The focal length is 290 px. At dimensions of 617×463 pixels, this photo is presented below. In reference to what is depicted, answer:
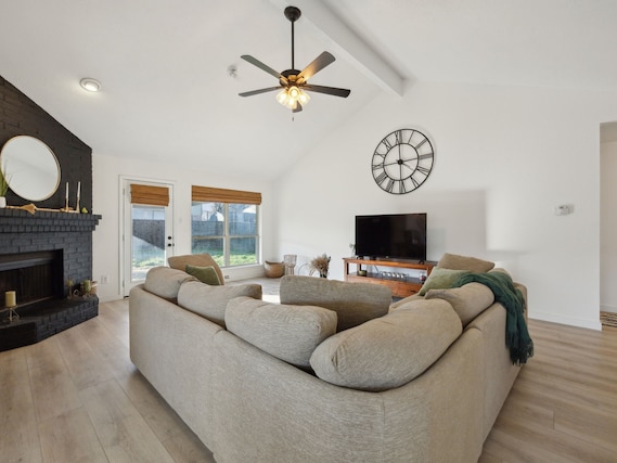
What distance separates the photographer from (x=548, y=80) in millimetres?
3152

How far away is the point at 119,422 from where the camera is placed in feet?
5.66

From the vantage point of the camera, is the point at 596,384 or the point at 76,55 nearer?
the point at 596,384

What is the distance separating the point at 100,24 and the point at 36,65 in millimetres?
944

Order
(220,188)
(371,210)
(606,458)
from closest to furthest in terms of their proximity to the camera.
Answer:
(606,458) < (371,210) < (220,188)

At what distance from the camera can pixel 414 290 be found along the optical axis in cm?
404

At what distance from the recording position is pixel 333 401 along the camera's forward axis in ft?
2.86

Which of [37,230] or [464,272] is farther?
[37,230]

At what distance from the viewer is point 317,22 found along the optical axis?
2.85 m

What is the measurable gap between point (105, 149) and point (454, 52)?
4.81 m

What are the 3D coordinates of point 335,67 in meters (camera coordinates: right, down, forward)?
(0.38, -2.25, 3.97)

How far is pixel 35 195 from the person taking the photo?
135 inches

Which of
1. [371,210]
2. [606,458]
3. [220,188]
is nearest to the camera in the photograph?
[606,458]

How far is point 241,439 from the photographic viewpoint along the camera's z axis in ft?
3.95

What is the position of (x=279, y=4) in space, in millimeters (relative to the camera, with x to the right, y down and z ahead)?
(-260, -2041, 2611)

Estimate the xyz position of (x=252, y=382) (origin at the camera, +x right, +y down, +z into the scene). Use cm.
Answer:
(-22, 60, 116)

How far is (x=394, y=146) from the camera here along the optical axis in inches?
184

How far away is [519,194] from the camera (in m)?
3.61

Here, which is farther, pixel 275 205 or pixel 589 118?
pixel 275 205

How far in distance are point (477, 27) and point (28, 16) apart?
3.91m

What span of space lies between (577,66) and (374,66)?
6.79 ft

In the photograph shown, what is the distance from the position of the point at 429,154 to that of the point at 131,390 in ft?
14.5

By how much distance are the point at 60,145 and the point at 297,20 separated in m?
3.36
